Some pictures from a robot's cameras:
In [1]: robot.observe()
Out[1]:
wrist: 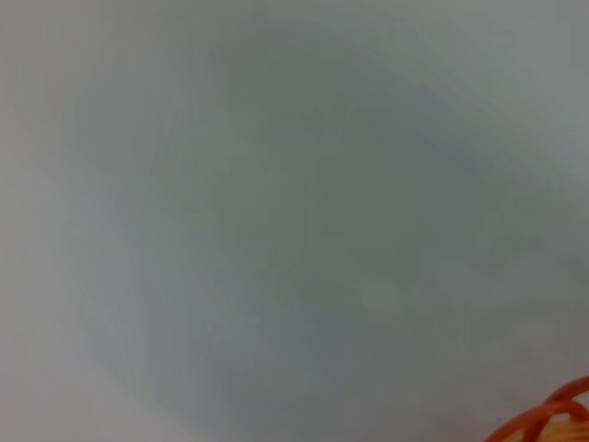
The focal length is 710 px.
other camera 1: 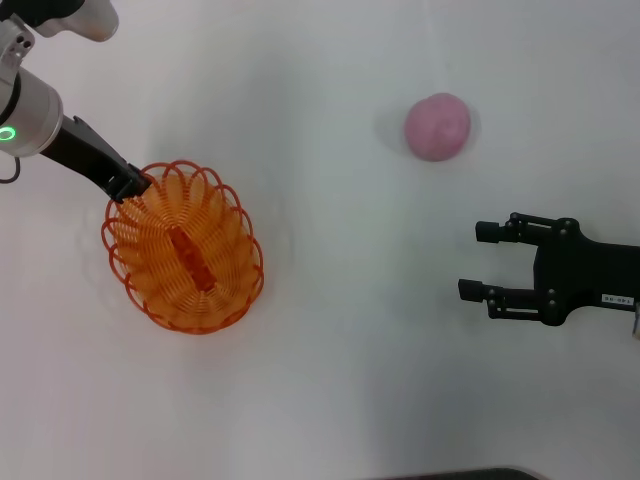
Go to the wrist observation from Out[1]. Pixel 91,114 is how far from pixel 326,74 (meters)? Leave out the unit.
0.088
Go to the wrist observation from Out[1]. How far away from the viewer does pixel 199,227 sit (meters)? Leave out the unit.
0.243
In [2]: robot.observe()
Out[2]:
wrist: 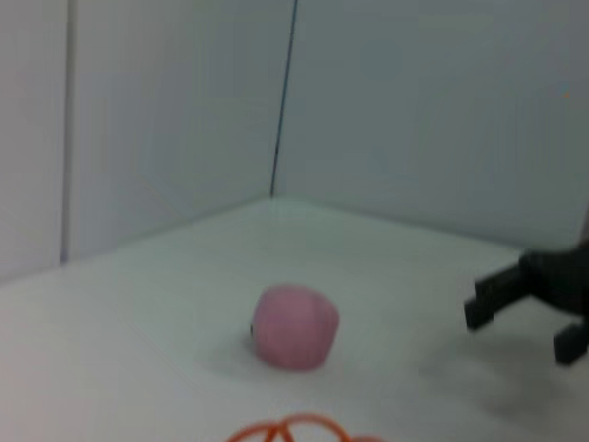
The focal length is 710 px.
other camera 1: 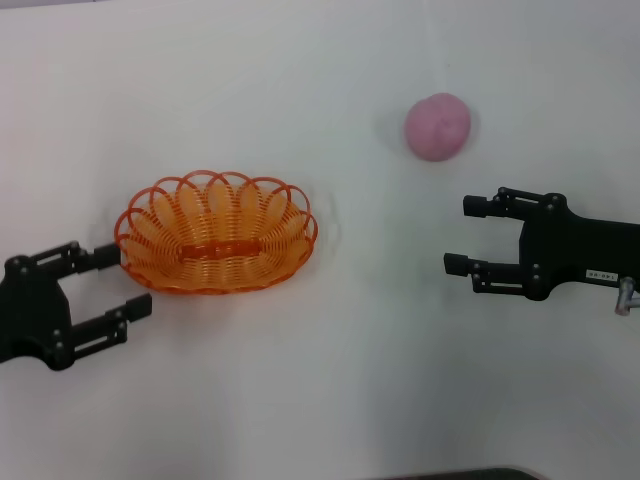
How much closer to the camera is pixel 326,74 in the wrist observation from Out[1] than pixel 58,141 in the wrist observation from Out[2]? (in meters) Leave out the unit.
0.268
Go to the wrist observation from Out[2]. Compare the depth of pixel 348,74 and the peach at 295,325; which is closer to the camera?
peach at 295,325
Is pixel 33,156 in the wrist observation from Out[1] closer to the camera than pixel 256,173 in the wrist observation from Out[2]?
Yes
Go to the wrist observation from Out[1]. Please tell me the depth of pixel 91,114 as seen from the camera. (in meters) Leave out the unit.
0.258
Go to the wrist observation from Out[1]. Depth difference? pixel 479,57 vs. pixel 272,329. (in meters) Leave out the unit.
0.045
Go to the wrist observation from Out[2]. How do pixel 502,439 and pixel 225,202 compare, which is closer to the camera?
pixel 502,439
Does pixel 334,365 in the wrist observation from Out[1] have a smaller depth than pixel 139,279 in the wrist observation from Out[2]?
Yes
